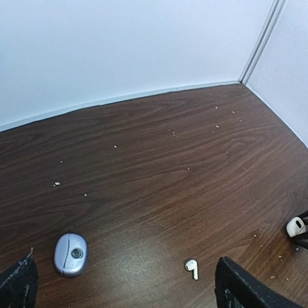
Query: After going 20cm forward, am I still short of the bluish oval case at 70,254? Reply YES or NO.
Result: NO
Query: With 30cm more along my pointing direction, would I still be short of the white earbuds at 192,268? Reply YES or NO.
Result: NO
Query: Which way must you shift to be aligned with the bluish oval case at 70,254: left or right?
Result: Pretty sure it's left.
